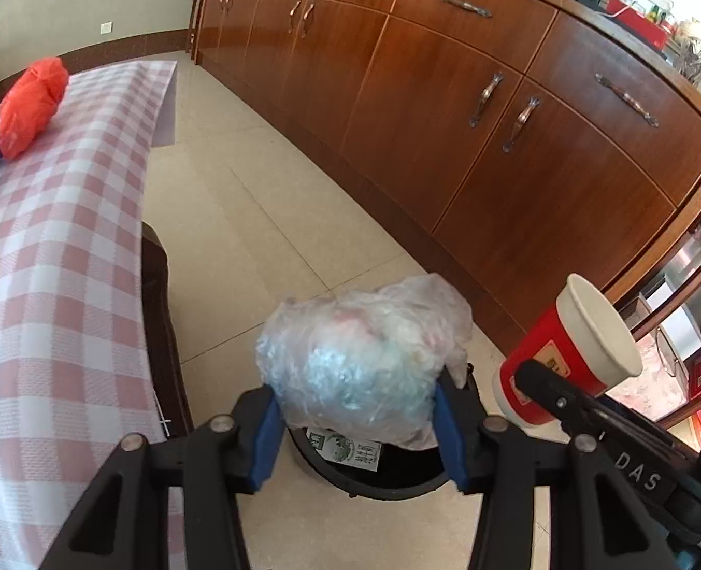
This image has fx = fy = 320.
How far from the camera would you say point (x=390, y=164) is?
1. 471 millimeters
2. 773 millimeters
2.
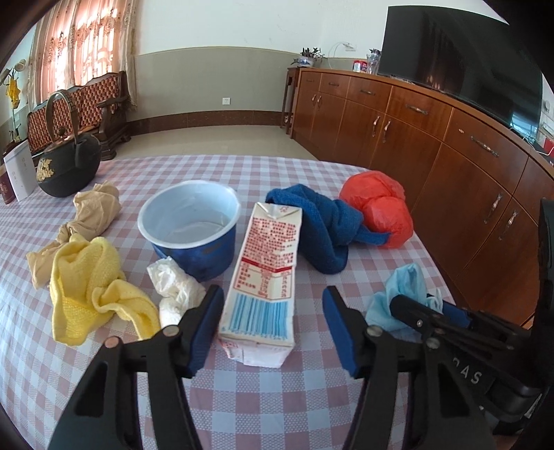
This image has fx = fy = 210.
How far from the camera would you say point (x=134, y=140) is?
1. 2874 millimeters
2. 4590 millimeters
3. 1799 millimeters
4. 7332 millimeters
3.
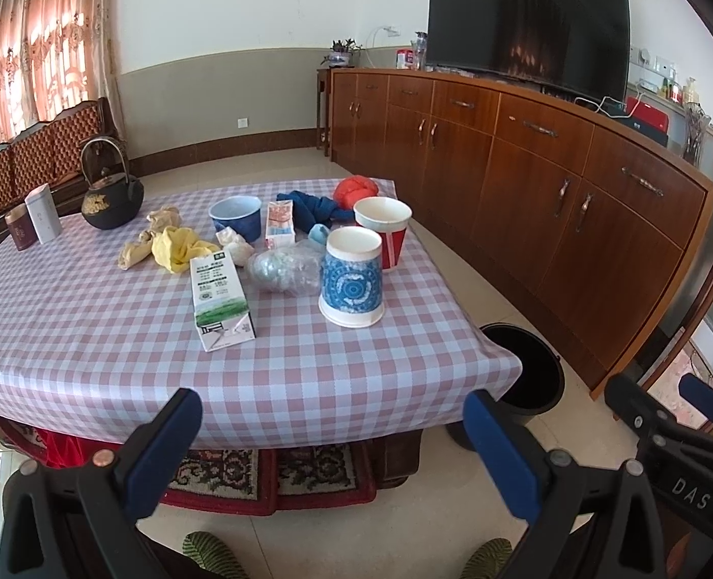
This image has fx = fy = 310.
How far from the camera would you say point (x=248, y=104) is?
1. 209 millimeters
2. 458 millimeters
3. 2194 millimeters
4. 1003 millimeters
3.
